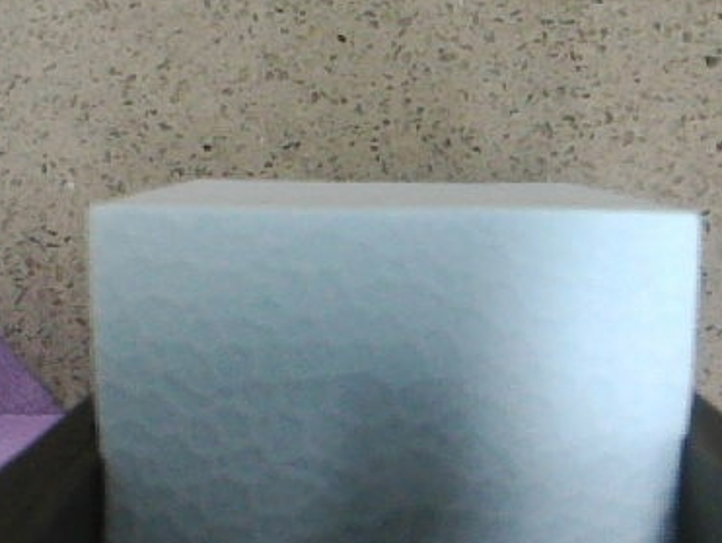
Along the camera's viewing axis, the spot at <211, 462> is 95 mm out.
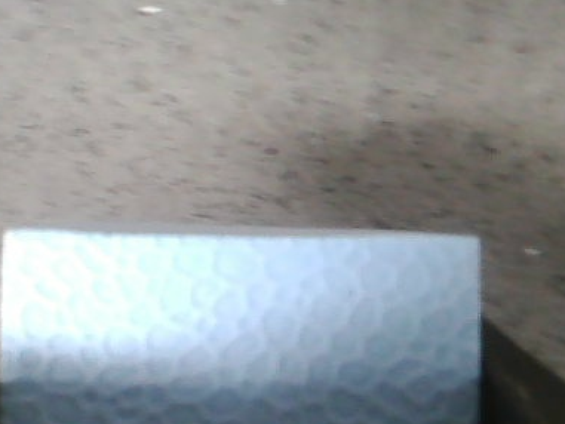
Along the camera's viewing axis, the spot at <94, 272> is 89 mm out.
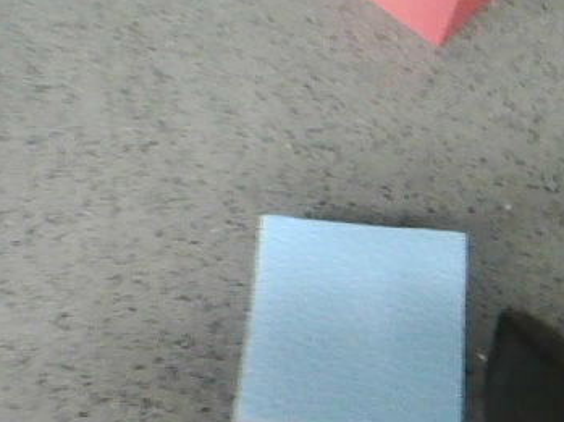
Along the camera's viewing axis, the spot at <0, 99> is 313 mm out.
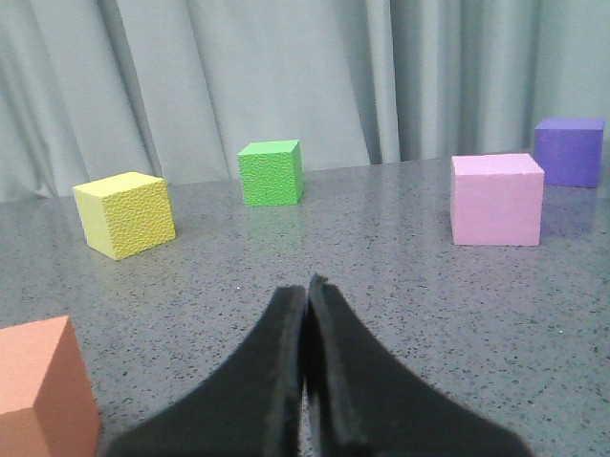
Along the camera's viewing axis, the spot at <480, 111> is 648 mm out.
